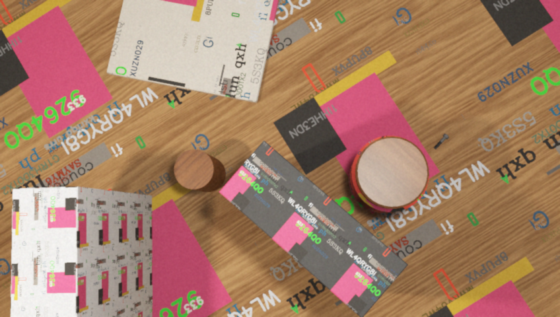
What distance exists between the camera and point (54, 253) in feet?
1.705

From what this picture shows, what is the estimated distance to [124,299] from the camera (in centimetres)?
63.3

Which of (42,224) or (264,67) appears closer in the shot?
(42,224)

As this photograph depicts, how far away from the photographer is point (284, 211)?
1.724 feet

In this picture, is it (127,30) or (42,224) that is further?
(127,30)

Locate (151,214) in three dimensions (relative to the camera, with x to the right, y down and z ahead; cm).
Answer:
(-15.4, 6.8, 73.9)

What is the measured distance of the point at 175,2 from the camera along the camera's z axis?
0.756 m

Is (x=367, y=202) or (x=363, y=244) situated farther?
(x=367, y=202)

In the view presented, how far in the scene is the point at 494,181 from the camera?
71.4 centimetres

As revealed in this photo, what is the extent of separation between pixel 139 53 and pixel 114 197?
21.7 cm

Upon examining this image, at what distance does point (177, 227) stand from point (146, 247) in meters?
0.046

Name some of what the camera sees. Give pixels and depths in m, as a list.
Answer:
- jar (389, 174): 0.603 m
- cylinder (199, 171): 0.662 m
- box (314, 229): 0.522 m
- book (195, 44): 0.749 m

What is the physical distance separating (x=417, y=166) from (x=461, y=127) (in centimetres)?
15.2

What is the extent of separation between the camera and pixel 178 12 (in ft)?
2.474

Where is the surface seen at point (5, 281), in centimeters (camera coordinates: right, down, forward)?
(-33.4, 15.0, 74.9)

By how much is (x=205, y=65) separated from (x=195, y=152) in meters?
0.133

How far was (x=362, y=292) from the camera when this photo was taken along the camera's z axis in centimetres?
51.4

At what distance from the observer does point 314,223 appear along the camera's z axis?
1.714ft
